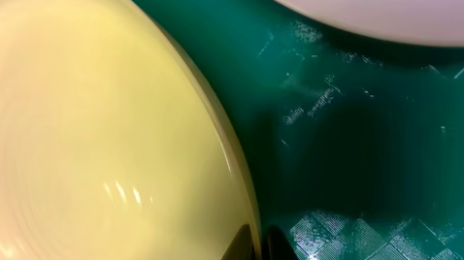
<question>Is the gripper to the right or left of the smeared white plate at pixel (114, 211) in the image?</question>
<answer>right</answer>
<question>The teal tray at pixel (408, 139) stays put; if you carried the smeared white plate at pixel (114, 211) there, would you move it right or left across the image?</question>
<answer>right</answer>
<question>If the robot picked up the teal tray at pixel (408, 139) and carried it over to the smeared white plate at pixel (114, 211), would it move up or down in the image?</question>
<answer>down</answer>
